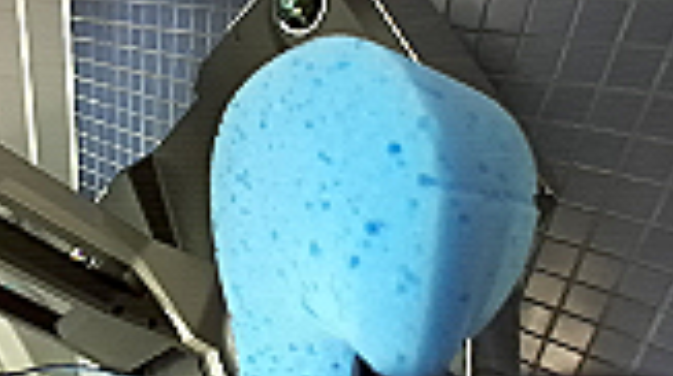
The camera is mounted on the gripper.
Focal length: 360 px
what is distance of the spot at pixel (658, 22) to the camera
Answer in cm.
43.1 centimeters
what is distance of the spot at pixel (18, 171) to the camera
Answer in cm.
28.8 centimeters
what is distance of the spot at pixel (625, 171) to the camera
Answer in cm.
47.6 centimeters
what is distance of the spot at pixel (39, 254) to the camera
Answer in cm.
28.2 centimeters
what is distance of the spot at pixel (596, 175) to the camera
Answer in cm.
49.2 centimeters
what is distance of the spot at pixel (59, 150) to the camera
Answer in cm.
103.5 centimeters
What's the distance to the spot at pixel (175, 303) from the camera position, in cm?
31.4 centimeters
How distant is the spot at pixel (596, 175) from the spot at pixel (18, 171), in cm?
64.4 centimeters
